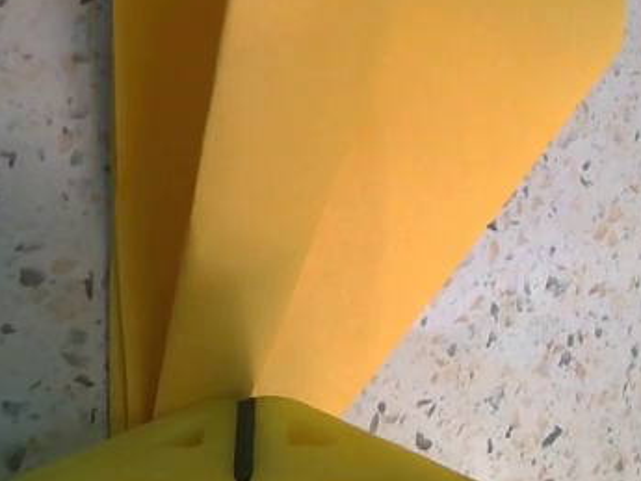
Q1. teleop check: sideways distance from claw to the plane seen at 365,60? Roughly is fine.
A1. right by 16 mm

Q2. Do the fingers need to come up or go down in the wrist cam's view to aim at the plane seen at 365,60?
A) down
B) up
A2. B

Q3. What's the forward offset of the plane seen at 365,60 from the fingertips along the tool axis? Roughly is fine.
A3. 29 mm

